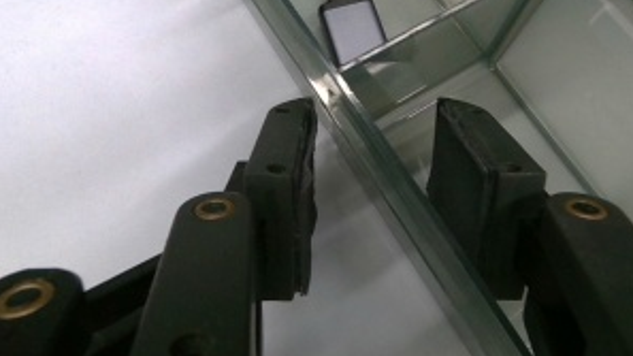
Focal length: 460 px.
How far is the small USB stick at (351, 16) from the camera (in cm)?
11.5
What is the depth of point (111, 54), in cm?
12.1
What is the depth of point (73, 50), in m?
0.121
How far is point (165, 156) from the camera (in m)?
0.113
